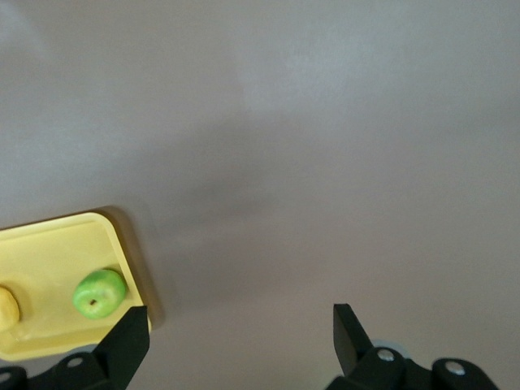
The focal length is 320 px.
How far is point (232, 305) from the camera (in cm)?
60.5
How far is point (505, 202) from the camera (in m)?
0.520
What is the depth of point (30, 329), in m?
0.641
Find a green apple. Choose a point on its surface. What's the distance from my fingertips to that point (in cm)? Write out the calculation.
Where the fingertips would meet: pixel (241, 310), depth ≈ 16.4 cm
Green apple: pixel (100, 292), depth ≈ 53.3 cm
Ahead = object depth - fingertip depth = 53.3 - 16.4 = 36.9 cm
Right of the fingertips ≈ -26.6 cm
Down from the fingertips ≈ 10.5 cm
Straight-line distance = sqrt(ahead^2 + right^2 + down^2) = sqrt(36.9^2 + (-26.6)^2 + 10.5^2) = 46.7 cm
